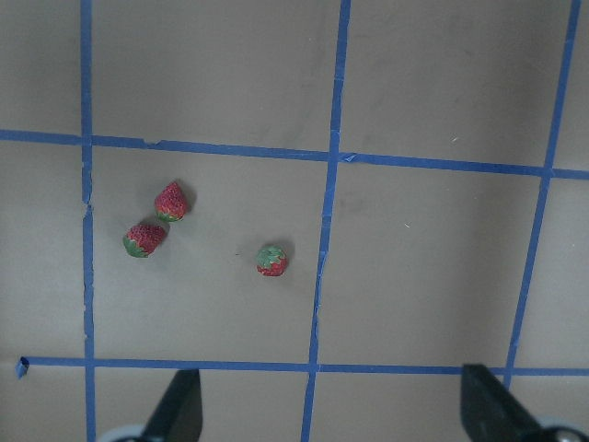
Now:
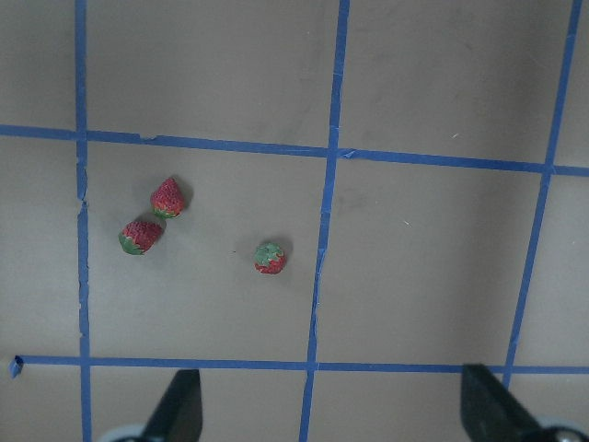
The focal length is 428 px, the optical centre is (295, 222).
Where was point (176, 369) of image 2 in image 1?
[176, 370]
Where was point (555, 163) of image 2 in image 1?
[554, 166]
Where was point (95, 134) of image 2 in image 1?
[100, 139]
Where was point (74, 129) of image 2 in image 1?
[79, 134]
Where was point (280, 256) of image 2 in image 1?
[281, 259]
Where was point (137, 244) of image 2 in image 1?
[141, 247]
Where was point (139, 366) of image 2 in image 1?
[143, 368]
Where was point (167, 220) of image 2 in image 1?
[171, 223]
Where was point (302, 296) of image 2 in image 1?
[303, 299]
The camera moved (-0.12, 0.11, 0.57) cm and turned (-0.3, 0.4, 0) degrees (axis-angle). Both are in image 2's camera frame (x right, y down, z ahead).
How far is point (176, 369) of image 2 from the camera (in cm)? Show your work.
In image 1: (176, 370)
Lens distortion: small
Without the rotation = (176, 370) rotated by (0.3, -0.4, 0) degrees = (173, 368)
Parallax in x = 173 - 176 = -3 px, too small to triangulate
Depth ≈ 46.5 cm
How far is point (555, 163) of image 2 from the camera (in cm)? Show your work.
In image 1: (554, 166)
Lens distortion: small
Without the rotation = (554, 166) rotated by (0.3, -0.4, 0) degrees = (550, 164)
Parallax in x = 550 - 555 = -5 px, too small to triangulate
Depth ≈ 45.4 cm
